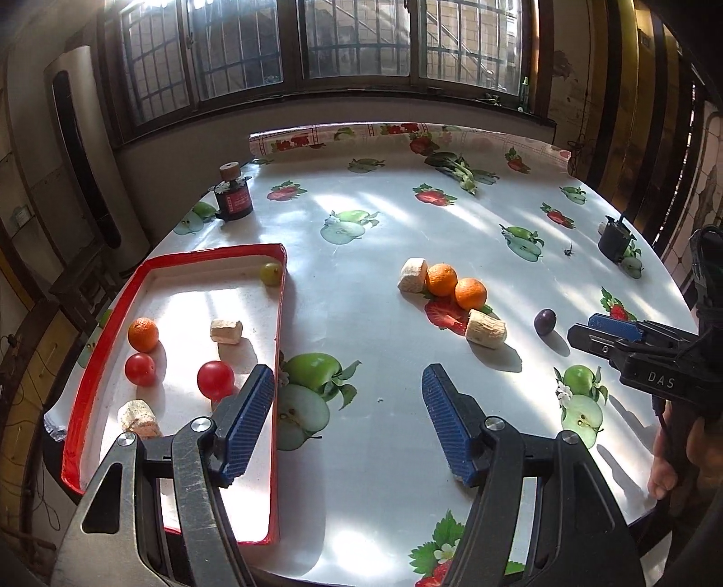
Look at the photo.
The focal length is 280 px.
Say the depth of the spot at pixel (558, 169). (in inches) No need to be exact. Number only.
22
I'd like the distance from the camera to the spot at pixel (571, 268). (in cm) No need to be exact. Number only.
31
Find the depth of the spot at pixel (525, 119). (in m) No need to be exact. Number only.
0.98
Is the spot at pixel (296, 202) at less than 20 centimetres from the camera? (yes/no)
No.
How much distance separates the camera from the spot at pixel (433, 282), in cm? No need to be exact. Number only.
27
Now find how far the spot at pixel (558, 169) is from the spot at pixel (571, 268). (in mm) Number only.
500
